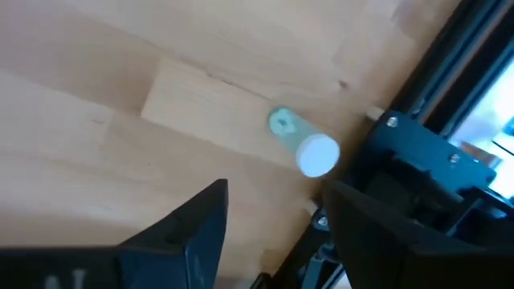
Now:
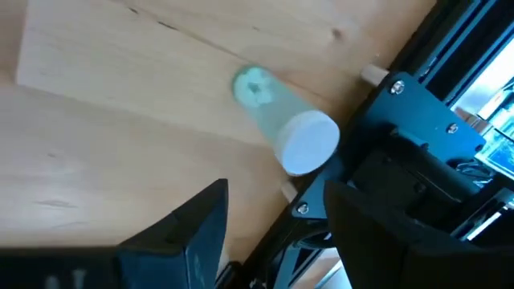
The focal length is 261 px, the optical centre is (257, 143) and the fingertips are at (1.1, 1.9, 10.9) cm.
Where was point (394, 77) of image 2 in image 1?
[388, 114]
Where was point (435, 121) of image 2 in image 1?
[434, 151]
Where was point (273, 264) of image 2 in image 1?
[298, 276]
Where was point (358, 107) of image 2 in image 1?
[364, 138]
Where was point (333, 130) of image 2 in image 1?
[333, 147]
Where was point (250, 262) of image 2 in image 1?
[279, 274]
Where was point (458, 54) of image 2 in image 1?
[447, 97]
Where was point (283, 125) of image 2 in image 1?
[299, 145]
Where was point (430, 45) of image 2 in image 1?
[417, 90]
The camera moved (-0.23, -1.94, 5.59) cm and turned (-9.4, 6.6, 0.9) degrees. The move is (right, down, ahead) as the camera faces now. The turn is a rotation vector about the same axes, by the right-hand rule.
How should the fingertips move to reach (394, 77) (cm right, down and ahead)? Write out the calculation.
Match in image 1: (388, 114)
Lens distortion: small
With the camera's turn undone = (388, 114) rotated by (9.4, -6.6, -0.9) degrees = (355, 70)
Shift in x = 355 - 394 = -39 px
Pixels from centre = 355 - 257 = 98 px
Depth = (focal length * move right - pixels from centre * move ahead) / shift = (261 * (-0.23) - 98 * 5.59) / (-39) = (-60.03 - 547.82) / (-39) = -607.85 / (-39) = 15.6 cm
Right of the camera = (x - centre x) * depth / focal length = (394 - 257) * 15.6 / 261 = 8.2 cm
Down from the camera = (y - centre y) * depth / focal length = (77 - 143) * 15.6 / 261 = -3.9 cm
Offset = (right, down, depth) - fingertips = (8.2, -3.9, 15.6) - (1.1, 1.9, 10.9) = (7.1, -5.8, 4.7) cm
Is that point where the fingertips would close? no
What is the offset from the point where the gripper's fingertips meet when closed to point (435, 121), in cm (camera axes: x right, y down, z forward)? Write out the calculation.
Match in image 1: (434, 151)
Lens distortion: small
With the camera's turn undone = (434, 151) rotated by (9.4, -6.6, -0.9) degrees = (394, 106)
Shift in x = 394 - 435 = -41 px
Pixels from centre = 394 - 257 = 137 px
Depth = (focal length * move right - pixels from centre * move ahead) / shift = (261 * (-0.23) - 137 * 5.59) / (-41) = (-60.03 - 765.83) / (-41) = -825.86 / (-41) = 20.1 cm
Right of the camera ≈ 13.9 cm
Down from the camera ≈ -1.7 cm
Offset = (right, down, depth) - fingertips = (13.9, -1.7, 20.1) - (1.1, 1.9, 10.9) = (12.8, -3.6, 9.2) cm
Is that point where the fingertips would close? no
